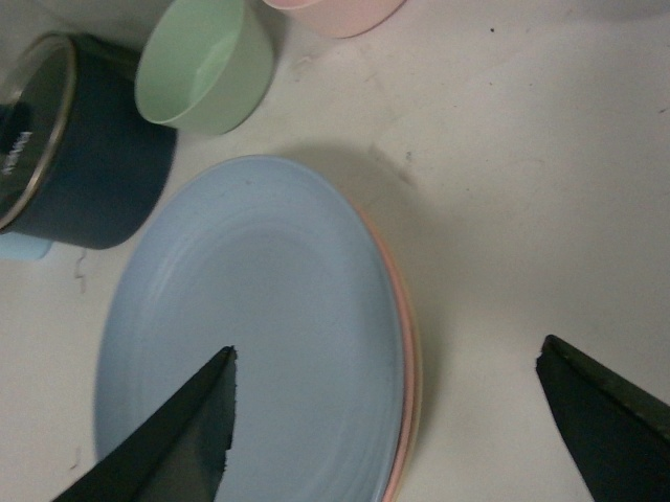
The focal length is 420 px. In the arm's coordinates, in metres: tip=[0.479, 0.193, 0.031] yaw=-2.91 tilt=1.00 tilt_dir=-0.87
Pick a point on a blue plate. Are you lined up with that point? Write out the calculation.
Blue plate: at (259, 261)
Going straight down, the gripper lands at: (490, 372)
Offset right in the picture ≈ -0.130 m
Offset up in the picture ≈ 0.069 m
Picture right, in the arm's axes = (cos(yaw), sin(yaw)) = (cos(-2.91), sin(-2.91)) = (-0.973, -0.230)
Picture up, in the arm's axes = (-sin(yaw), cos(yaw)) = (0.230, -0.973)
Move = offset right × picture right + offset up × picture up = -0.130 × (-0.973, -0.230) + 0.069 × (0.230, -0.973) = (0.142, -0.037) m
Goal = tip + move = (0.479, 0.193) + (0.142, -0.037) = (0.621, 0.156) m
Length of the move = √(0.142² + (-0.037)²) = 0.147 m
Lined up (within 0.02 m)? 0.147 ≥ 0.02, so no
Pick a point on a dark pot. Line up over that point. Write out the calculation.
Dark pot: at (85, 164)
Going straight down, the gripper lands at: (490, 372)
Offset right in the picture ≈ -0.254 m
Offset up in the picture ≈ 0.147 m
Picture right, in the arm's axes = (cos(yaw), sin(yaw)) = (cos(-2.91), sin(-2.91)) = (-0.973, -0.230)
Picture up, in the arm's axes = (-sin(yaw), cos(yaw)) = (0.230, -0.973)
Move = offset right × picture right + offset up × picture up = -0.254 × (-0.973, -0.230) + 0.147 × (0.230, -0.973) = (0.281, -0.085) m
Goal = tip + move = (0.479, 0.193) + (0.281, -0.085) = (0.760, 0.108) m
Length of the move = √(0.281² + (-0.085)²) = 0.294 m
Lined up already (within 0.02 m)? 0.294 ≥ 0.02, so no
